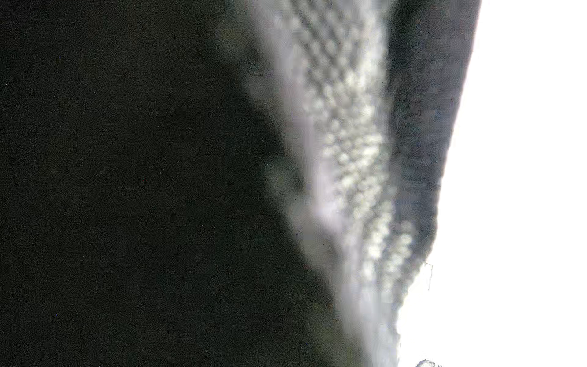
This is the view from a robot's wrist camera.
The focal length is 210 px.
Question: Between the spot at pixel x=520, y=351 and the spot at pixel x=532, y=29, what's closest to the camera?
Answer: spot at pixel x=532, y=29

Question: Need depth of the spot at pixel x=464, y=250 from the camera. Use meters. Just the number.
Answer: 0.471

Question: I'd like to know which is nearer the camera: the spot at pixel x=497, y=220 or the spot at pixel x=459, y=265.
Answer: spot at pixel x=497, y=220

